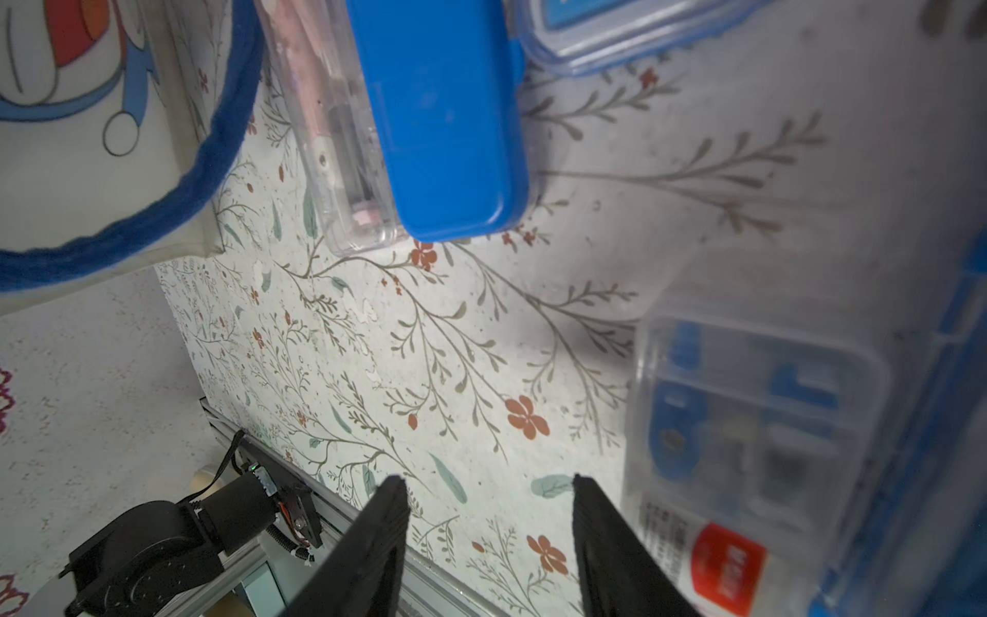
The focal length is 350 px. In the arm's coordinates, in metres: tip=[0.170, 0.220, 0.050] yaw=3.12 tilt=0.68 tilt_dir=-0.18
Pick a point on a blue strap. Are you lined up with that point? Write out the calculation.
Blue strap: at (135, 238)
Where the gripper would land, going straight down: (561, 420)
Offset right in the picture ≈ -0.155 m
Offset up in the picture ≈ 0.054 m
Picture right, in the arm's axes = (cos(yaw), sin(yaw)) = (cos(3.12), sin(3.12)) = (-1.000, 0.022)
Picture up, in the arm's axes = (-sin(yaw), cos(yaw)) = (-0.022, -1.000)
Move = offset right * picture right + offset up * picture up = -0.155 * (-1.000, 0.022) + 0.054 * (-0.022, -1.000) = (0.154, -0.057) m
New position = tip + move = (0.170, 0.220) + (0.154, -0.057) = (0.324, 0.163) m
Distance to move = sqrt(0.154^2 + (-0.057)^2) = 0.164 m
Lined up (within 0.02 m)? 0.164 >= 0.02, so no
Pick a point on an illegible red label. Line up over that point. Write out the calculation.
Illegible red label: at (728, 558)
Where the gripper would land, going straight down: (561, 420)
Offset right in the picture ≈ 0.053 m
Offset up in the picture ≈ -0.004 m
Picture right, in the arm's axes = (cos(yaw), sin(yaw)) = (cos(3.12), sin(3.12)) = (-1.000, 0.022)
Picture up, in the arm's axes = (-sin(yaw), cos(yaw)) = (-0.022, -1.000)
Move = offset right * picture right + offset up * picture up = 0.053 * (-1.000, 0.022) + (-0.004) * (-0.022, -1.000) = (-0.053, 0.005) m
New position = tip + move = (0.170, 0.220) + (-0.053, 0.005) = (0.117, 0.225) m
Distance to move = sqrt((-0.053)^2 + 0.005^2) = 0.053 m
Lined up before the move (within 0.02 m)? 0.053 >= 0.02, so no
